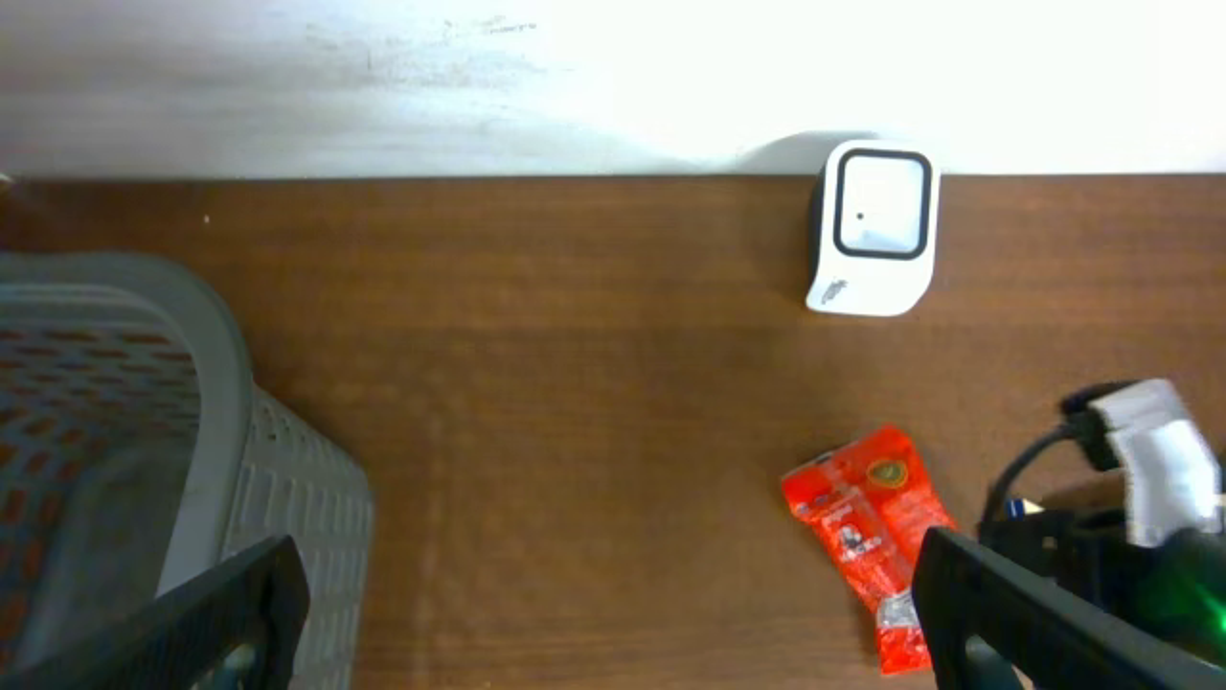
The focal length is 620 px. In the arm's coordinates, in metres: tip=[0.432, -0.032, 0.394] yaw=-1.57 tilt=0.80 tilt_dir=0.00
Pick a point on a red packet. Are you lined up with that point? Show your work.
Red packet: pixel (862, 497)
Spot straight below the gripper: (613, 571)
Offset right in the picture ~ 0.184 m
Offset up in the picture ~ 0.052 m
Picture right, in the arm's axes = (cos(yaw), sin(yaw)) = (cos(-1.57), sin(-1.57)) = (0.001, -1.000)
Picture up, in the arm's axes = (-sin(yaw), cos(yaw)) = (1.000, 0.001)
Move = offset right * picture right + offset up * picture up = 0.184 * (0.001, -1.000) + 0.052 * (1.000, 0.001) = (0.052, -0.184) m
Target = tip + move = (0.432, -0.032) + (0.052, -0.184) = (0.484, -0.216) m
Distance to move = sqrt(0.052**2 + (-0.184)**2) = 0.191 m
Lined up (within 0.02 m)? 0.191 >= 0.02, so no
